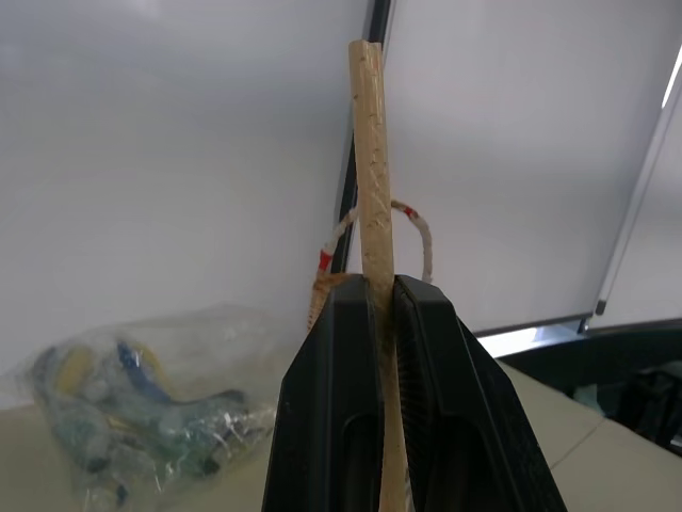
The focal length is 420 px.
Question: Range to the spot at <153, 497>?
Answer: 14.3 in

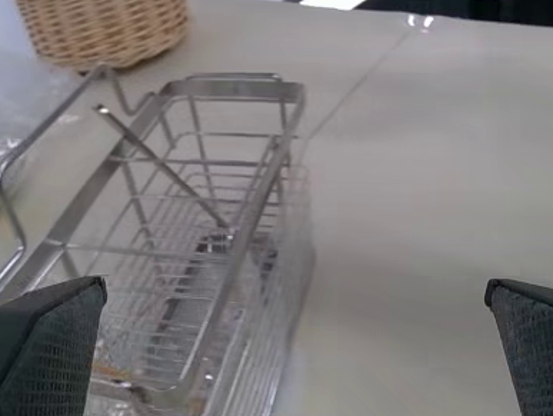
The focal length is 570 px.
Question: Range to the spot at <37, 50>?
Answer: 26.5 in

